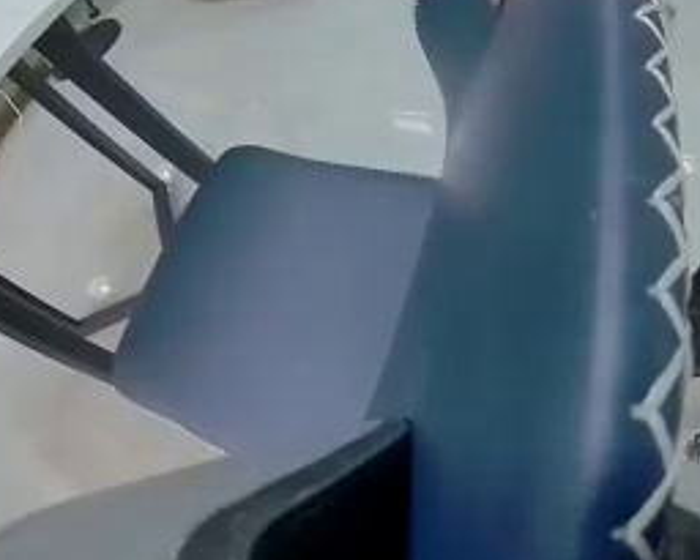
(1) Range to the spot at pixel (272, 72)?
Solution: 131.5 cm.
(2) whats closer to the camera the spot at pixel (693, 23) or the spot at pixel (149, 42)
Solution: The spot at pixel (693, 23).
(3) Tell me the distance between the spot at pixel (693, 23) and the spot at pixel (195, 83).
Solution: 183.9 cm.
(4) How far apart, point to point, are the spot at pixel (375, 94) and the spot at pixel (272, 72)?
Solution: 40.8 cm.
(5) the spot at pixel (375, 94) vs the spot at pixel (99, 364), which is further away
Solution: The spot at pixel (375, 94).
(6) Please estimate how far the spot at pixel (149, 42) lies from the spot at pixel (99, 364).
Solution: 155.8 cm.
